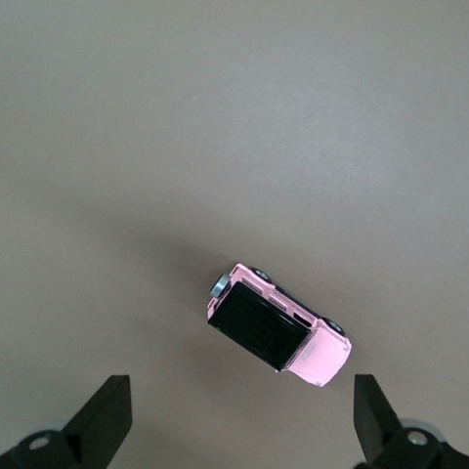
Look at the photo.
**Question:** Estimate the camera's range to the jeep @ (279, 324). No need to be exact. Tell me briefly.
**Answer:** Approximately 29cm.

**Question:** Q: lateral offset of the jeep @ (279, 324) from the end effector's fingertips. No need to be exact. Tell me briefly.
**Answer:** It comes to 2cm right.

